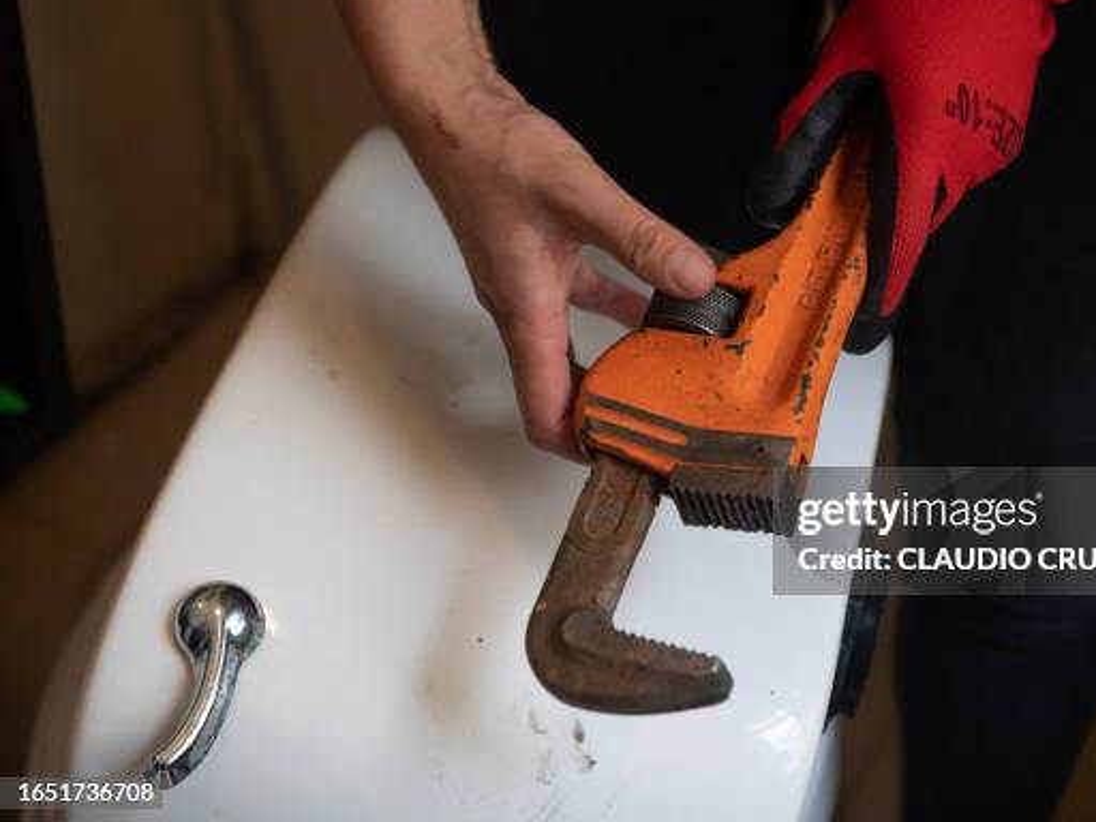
The orange pipe wrench is at a depth of 887 mm.
Straight-line distance, the chrome flush handle at (215, 668) to the rusty metal jaw at (591, 602): 192 mm.
The image puts the rusty metal jaw at (591, 602) at a depth of 874 mm.
Seen from the camera, the chrome flush handle lies at a depth of 942 mm.
The estimated depth of the point at (966, 161) from the camera is 957 mm.
